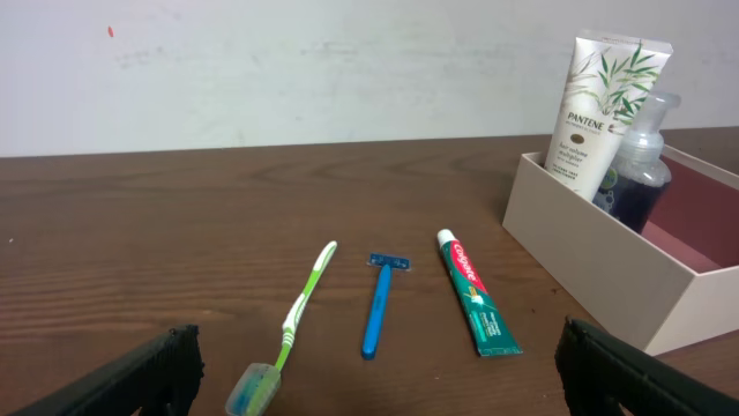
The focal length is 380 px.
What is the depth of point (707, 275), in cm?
24.0
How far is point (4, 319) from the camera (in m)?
0.30
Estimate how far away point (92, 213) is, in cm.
42.8
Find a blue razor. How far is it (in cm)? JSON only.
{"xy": [381, 260], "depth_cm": 36.6}
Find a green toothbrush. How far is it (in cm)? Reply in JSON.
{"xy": [249, 398], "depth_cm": 24.0}
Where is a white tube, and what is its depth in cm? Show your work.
Position in the image: (617, 64)
Edge pixels: (565, 87), (631, 123)
Size in the image = sqrt((631 - 565)^2 + (123 - 87)^2) = 75 px
True size: about 6.1 cm
Depth = focal length * true size / size in the image = 380 * 6.1 / 75 = 30.9 cm
